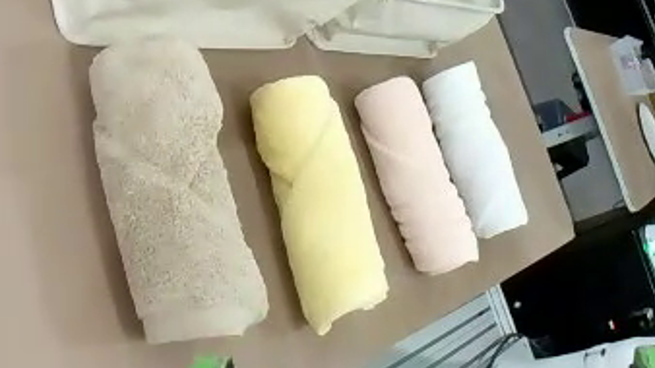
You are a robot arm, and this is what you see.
How wide is the yellow towel seen at (299, 128) where the fingers would close on it?
A) 17.9 cm
B) 7.5 cm
C) 11.6 cm
D) 4.8 cm
=> B) 7.5 cm
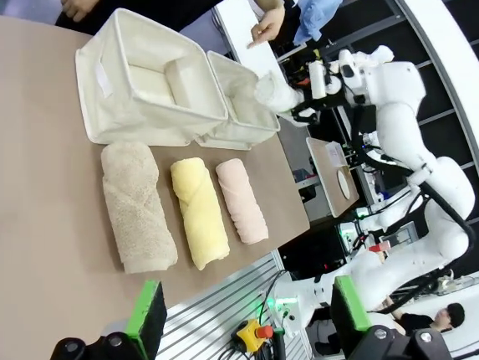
How wide is the tan towel seen at (145, 243) where the fingers would close on it?
A) 4.2 cm
B) 8.4 cm
=> B) 8.4 cm
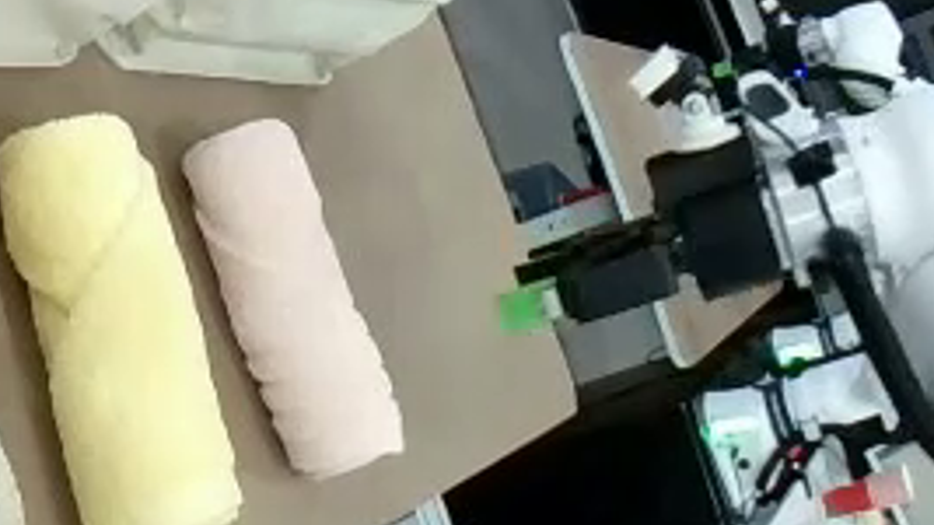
How wide is the pinkish cream towel seen at (299, 330) where the fingers would close on it?
A) 3.8 cm
B) 7.3 cm
=> B) 7.3 cm
